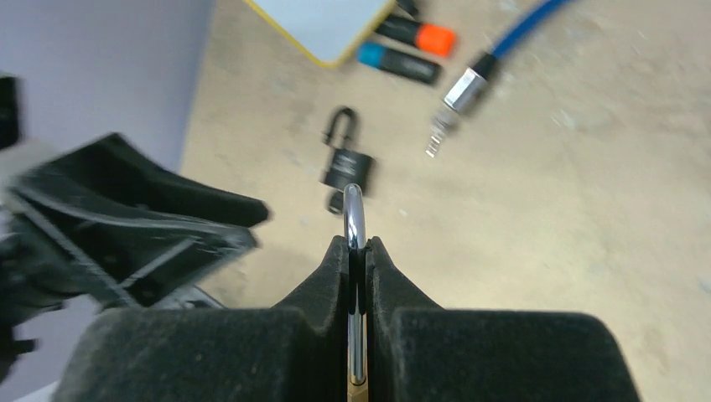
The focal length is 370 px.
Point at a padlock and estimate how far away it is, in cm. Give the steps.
Position in the image: (351, 163)
Edge pixels: (330, 160), (373, 162)
Span in pixels = sqrt((373 - 330)**2 + (162 - 160)**2) = 43 px
True span ~ 5.2 cm
Depth = focal length * true span / span in pixels = 370 * 5.2 / 43 = 44.7 cm
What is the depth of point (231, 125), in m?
0.600
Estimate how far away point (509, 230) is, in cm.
34.4
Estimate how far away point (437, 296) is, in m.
0.382
